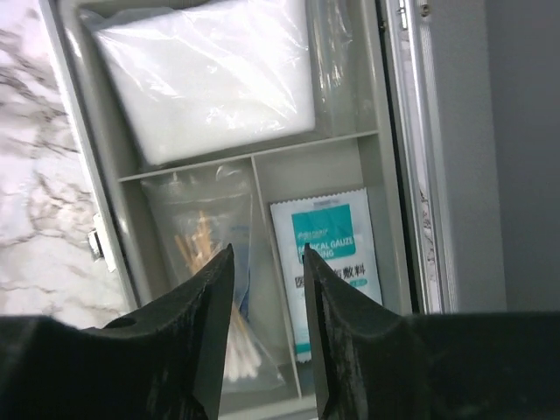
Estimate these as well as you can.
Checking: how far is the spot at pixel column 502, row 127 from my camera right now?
6.8 in.
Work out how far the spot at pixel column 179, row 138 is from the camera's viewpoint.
7.4 in.
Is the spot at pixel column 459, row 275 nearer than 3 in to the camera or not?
No.
